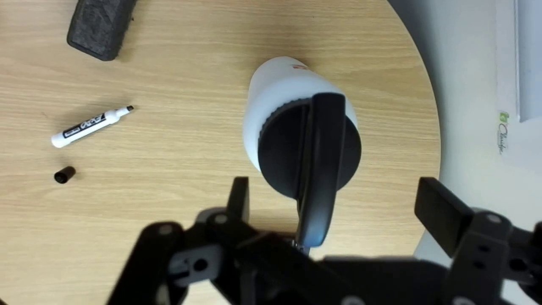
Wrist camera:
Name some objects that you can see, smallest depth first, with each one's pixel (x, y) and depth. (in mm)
- white bottle: [279, 81], 228 mm
- black eraser: [98, 28], 361 mm
- white dry erase marker: [62, 139], 416 mm
- black marker cap: [62, 176], 428 mm

